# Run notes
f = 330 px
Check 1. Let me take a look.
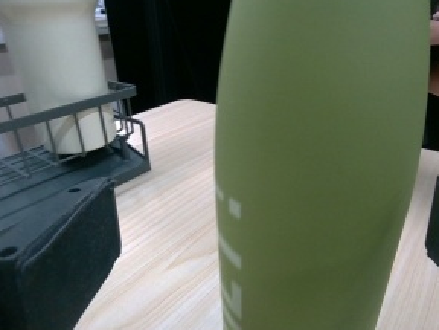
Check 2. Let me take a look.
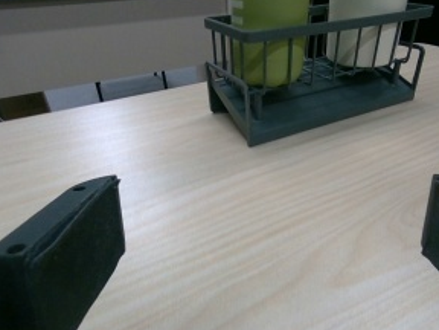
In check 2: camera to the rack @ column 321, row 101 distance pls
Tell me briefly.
It's about 34.5 centimeters away.

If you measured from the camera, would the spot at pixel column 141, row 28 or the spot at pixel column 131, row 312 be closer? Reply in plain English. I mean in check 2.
The spot at pixel column 131, row 312, by the look of it.

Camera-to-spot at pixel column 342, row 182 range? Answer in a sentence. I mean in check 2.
The camera is 25.6 centimeters from the spot at pixel column 342, row 182.

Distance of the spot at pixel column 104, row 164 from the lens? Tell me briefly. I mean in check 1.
The depth is 39.0 centimeters.

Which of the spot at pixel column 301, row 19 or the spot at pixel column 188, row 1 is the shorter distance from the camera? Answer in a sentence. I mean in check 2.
The spot at pixel column 301, row 19 is the nearer one.

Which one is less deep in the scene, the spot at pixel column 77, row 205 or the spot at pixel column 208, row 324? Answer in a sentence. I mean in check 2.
The spot at pixel column 77, row 205 is closer to the camera.

